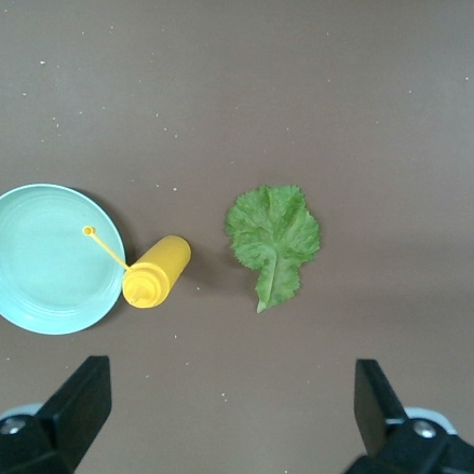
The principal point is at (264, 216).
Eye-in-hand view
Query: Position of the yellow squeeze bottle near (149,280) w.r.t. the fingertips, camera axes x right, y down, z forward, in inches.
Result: (-3.9, 0.1, 9.5)
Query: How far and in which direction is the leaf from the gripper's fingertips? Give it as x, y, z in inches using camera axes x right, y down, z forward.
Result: (0.9, -1.8, 14.7)
